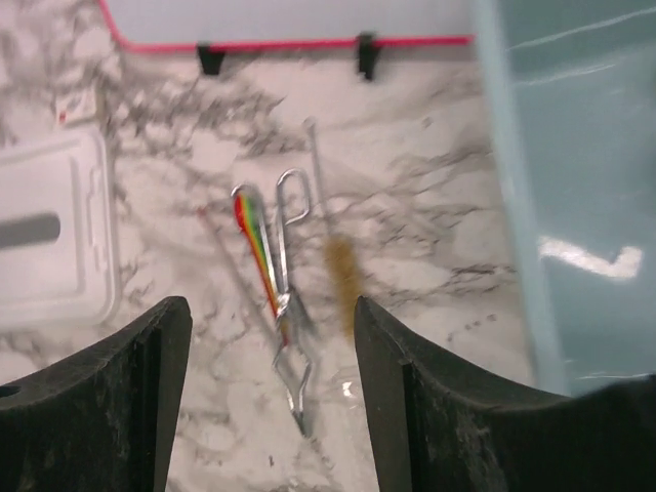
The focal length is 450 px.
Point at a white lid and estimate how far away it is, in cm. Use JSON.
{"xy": [23, 263], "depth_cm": 50.3}
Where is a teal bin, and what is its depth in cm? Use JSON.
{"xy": [617, 260], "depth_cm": 31.7}
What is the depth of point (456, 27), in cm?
32.6
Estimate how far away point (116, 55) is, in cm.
48.3
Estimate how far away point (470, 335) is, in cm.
35.0
